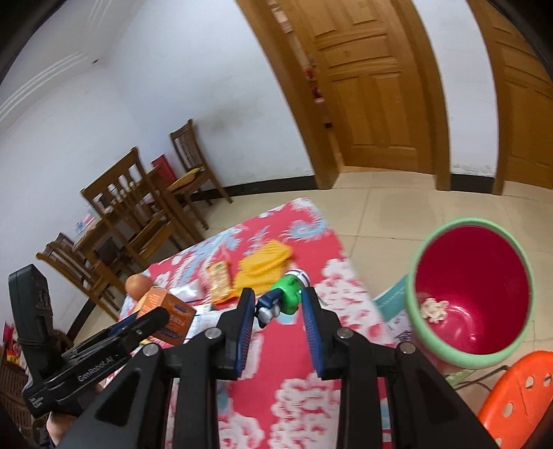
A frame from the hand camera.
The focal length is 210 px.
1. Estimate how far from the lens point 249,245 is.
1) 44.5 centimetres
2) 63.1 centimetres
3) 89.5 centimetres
1
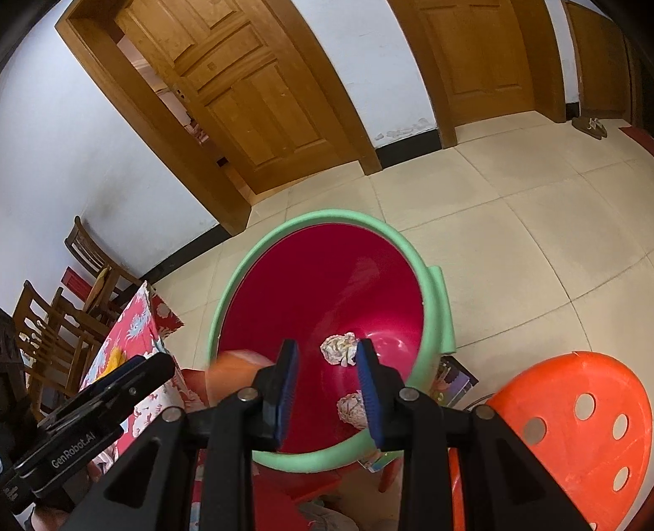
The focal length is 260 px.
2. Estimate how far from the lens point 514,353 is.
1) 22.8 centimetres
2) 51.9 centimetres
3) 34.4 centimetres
2
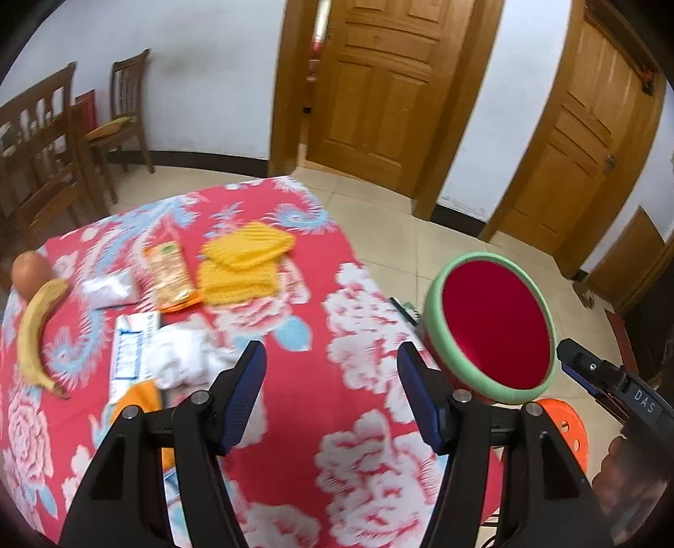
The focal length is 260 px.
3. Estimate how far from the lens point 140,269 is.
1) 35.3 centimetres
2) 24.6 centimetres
2
